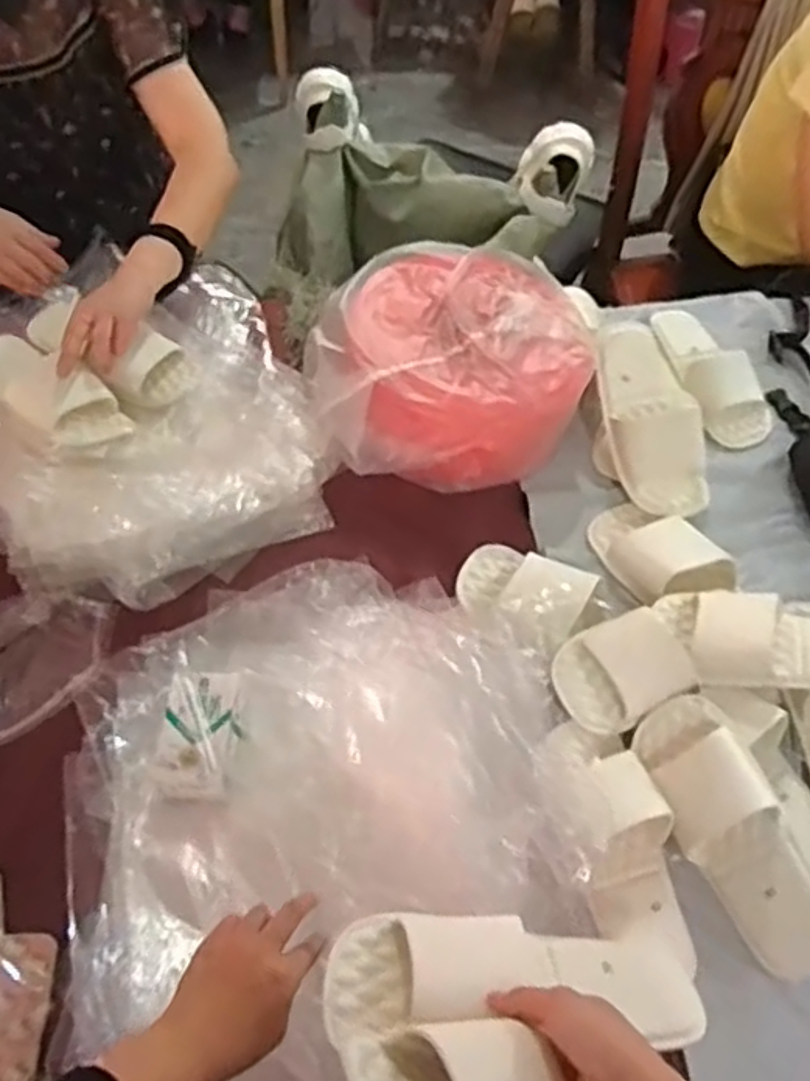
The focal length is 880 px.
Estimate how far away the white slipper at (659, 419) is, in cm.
101.4
